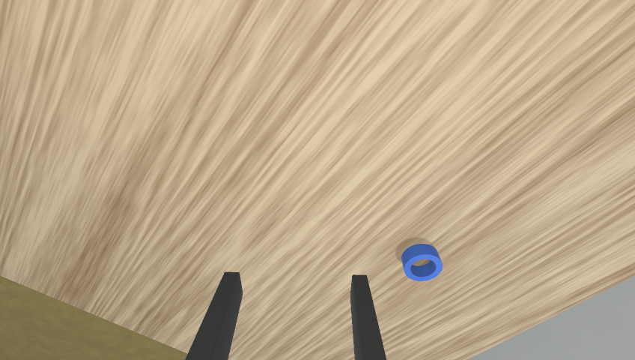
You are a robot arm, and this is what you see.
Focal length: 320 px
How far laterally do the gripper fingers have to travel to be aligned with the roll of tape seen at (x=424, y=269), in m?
Right: 0.148 meters.
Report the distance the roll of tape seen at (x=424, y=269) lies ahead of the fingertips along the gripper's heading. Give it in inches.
7.6 inches.
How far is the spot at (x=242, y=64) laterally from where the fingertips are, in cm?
Left: 6.4 centimeters.
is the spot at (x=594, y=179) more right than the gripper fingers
Yes.
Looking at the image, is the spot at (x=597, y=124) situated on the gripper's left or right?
Right.
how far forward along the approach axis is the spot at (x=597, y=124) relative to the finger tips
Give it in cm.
19.8 centimeters.
